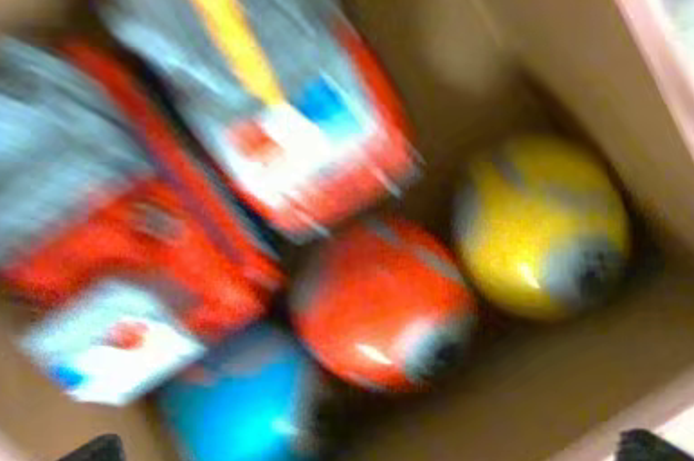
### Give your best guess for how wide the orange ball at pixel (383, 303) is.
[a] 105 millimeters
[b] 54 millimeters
b

